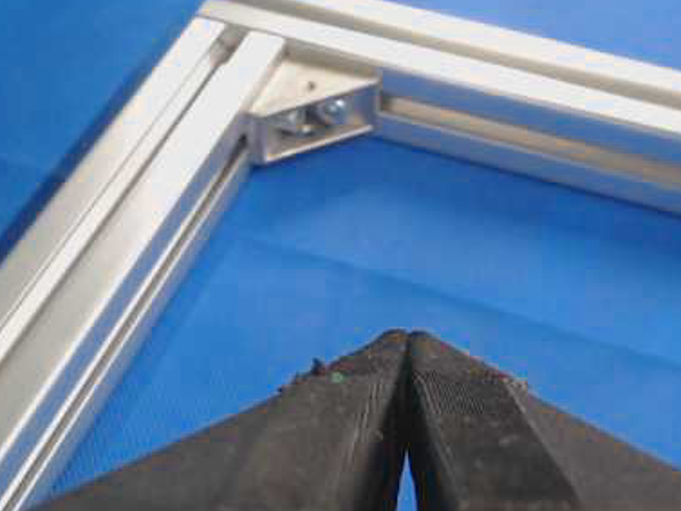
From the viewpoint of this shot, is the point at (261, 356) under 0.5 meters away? Yes.
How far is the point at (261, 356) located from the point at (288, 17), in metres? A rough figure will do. 0.12
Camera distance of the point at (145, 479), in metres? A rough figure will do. 0.09
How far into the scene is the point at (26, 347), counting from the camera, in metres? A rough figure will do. 0.26
